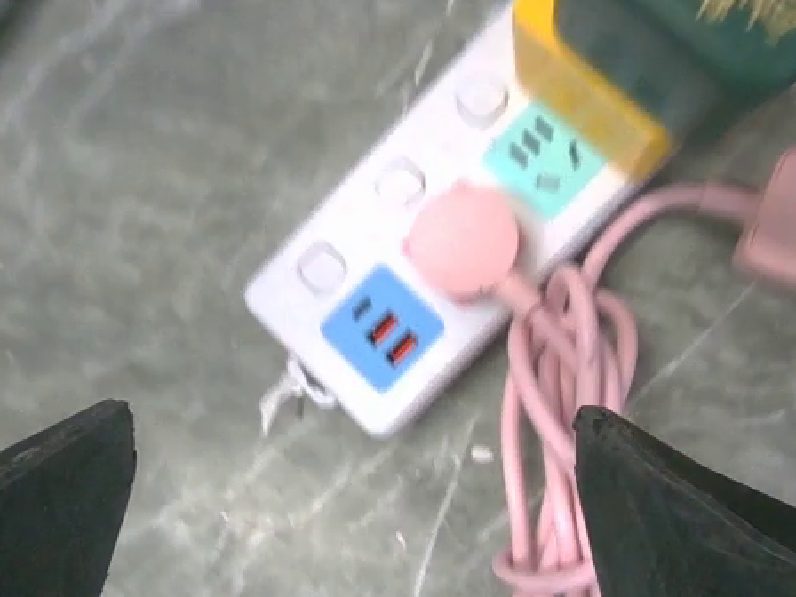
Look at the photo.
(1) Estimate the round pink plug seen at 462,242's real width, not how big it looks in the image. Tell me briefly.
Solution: I'd put it at 1.5 inches.
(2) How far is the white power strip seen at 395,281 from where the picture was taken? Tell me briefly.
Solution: I'd say 10.9 inches.
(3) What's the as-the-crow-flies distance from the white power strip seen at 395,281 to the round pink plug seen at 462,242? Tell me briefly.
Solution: Straight line: 1.3 inches.
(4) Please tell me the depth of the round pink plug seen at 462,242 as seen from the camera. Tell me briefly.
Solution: It's about 10.2 inches away.
